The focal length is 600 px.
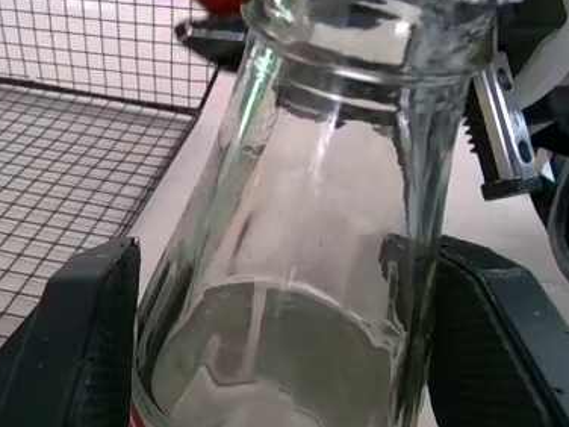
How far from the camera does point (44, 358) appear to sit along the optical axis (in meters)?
0.07

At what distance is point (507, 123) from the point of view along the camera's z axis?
15.6 cm

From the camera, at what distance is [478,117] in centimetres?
15.9

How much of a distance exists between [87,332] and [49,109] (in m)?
0.38

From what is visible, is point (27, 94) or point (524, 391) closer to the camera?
point (524, 391)

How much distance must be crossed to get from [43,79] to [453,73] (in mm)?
429

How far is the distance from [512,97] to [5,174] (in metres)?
0.28

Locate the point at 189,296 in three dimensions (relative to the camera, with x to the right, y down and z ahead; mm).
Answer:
(-14, 13, 89)

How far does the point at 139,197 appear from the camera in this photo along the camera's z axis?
32.7cm

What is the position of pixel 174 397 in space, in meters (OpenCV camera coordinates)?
(-0.017, 0.028, 0.089)

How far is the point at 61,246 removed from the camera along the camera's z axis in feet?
0.93

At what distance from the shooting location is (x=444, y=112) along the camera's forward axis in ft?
0.27

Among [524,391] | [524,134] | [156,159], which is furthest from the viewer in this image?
[156,159]

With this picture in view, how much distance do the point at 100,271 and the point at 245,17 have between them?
0.04 meters

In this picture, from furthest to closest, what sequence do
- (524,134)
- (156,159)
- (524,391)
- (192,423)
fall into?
1. (156,159)
2. (524,134)
3. (192,423)
4. (524,391)

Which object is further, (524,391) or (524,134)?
(524,134)

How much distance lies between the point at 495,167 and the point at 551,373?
99 millimetres

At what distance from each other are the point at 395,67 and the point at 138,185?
281mm

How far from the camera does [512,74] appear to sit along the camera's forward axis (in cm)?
17.6

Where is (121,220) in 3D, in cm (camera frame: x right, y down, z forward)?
(-8.6, 0.4, 30.7)

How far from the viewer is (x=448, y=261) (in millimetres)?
90

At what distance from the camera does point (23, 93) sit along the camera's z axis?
42.8 cm
